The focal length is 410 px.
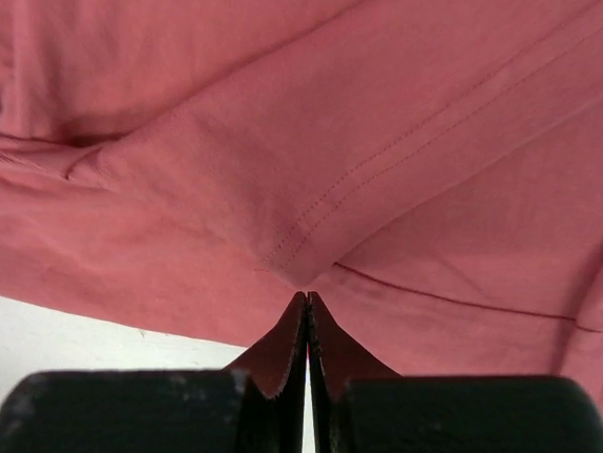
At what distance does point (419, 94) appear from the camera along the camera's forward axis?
0.124m

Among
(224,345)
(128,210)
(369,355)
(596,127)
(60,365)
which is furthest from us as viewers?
(60,365)

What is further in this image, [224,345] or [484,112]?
[224,345]

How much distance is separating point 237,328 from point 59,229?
0.091 metres

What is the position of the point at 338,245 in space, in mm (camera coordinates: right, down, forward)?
(14, 7, 154)

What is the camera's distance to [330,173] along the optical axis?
0.466 feet

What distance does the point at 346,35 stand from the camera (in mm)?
118

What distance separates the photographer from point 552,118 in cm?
12.0

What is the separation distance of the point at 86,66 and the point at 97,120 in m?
0.018

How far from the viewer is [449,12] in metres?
0.110

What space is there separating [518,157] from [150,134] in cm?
11.7

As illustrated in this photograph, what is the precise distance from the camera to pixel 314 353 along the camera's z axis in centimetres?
9.1

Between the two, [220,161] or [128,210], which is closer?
[220,161]

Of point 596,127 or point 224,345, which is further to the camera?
point 224,345

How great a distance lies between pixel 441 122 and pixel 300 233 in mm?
60

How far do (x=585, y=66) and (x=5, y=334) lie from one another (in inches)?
12.36

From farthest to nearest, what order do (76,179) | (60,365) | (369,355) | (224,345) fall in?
(60,365) → (224,345) → (76,179) → (369,355)

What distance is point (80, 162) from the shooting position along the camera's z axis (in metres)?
0.139

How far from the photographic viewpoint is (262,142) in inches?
5.36

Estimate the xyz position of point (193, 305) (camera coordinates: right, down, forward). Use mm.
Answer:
(-51, 38, 197)

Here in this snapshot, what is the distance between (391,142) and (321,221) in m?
0.037

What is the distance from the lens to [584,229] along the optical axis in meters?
0.137

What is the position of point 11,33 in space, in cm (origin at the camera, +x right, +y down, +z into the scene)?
(-9.3, -6.2, 13.6)
